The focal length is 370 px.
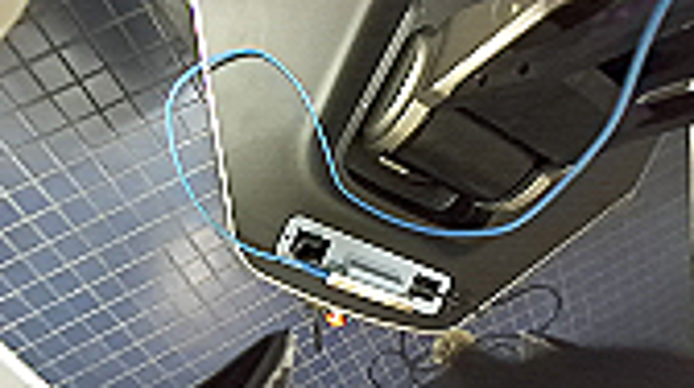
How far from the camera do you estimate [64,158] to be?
635 mm

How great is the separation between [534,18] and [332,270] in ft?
0.942

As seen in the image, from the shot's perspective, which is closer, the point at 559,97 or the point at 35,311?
the point at 559,97

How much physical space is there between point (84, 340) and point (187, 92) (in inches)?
21.30

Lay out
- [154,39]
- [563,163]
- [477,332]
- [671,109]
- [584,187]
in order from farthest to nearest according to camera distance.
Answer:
[477,332]
[154,39]
[584,187]
[563,163]
[671,109]

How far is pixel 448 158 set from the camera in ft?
1.140

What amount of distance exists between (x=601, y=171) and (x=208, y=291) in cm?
72.3

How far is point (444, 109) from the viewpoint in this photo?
31.7 cm

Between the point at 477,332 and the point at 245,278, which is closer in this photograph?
the point at 245,278

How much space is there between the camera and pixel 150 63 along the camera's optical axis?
61.8 centimetres

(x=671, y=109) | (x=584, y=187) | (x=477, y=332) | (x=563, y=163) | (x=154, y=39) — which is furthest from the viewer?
(x=477, y=332)

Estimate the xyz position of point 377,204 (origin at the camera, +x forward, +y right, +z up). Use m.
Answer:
(0.391, 0.038, 0.000)

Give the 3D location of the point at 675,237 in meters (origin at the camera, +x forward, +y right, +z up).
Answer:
(1.053, 0.956, -0.094)

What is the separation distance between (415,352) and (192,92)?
811 mm

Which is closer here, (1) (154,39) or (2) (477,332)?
(1) (154,39)

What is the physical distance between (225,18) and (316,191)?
0.187 m

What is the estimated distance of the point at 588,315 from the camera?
108.0 cm

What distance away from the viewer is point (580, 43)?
217 millimetres

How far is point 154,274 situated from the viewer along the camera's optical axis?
735 millimetres

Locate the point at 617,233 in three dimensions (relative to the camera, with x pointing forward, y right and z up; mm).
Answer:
(1001, 750, -78)

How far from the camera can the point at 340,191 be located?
1.337 ft

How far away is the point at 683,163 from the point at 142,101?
1.292 meters

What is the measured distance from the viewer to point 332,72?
0.374m
